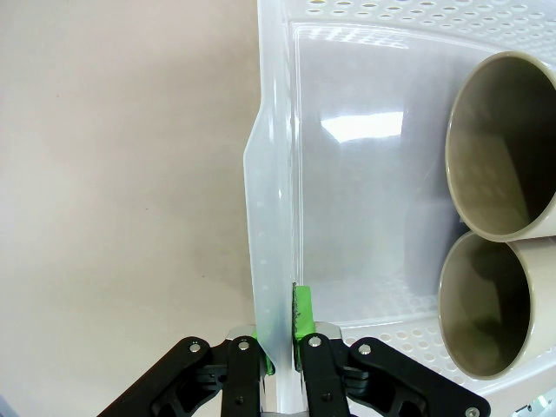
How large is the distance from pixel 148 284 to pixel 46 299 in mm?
100

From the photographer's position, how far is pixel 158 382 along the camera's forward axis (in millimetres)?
79

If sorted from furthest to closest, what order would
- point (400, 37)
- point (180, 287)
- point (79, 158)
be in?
point (180, 287) > point (79, 158) > point (400, 37)

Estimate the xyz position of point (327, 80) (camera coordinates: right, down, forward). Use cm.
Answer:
(2.4, -6.5, 14.3)

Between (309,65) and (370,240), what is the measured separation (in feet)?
0.334

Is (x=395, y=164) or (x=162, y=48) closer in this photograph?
(x=162, y=48)

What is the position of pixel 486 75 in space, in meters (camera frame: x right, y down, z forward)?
(0.105, -0.069, 0.123)

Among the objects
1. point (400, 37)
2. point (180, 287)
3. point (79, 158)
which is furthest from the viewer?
point (180, 287)

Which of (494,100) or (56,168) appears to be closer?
(494,100)

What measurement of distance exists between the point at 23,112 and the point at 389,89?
21.7 cm

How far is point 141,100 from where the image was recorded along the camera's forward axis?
0.148 meters

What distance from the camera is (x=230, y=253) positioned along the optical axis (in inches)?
7.03

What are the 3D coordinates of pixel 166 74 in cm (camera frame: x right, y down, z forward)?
(-5.7, -7.1, 14.4)

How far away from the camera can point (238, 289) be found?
18.7 cm

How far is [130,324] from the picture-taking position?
19.8cm

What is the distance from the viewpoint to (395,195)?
16.7 cm

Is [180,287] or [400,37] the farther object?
[180,287]

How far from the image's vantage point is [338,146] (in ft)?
0.513

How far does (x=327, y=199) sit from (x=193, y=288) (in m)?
0.097

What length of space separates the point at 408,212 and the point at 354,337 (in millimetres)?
88

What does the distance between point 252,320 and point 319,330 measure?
0.315 feet

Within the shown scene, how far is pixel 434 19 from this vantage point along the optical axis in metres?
0.121

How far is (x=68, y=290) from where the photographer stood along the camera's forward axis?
0.618ft
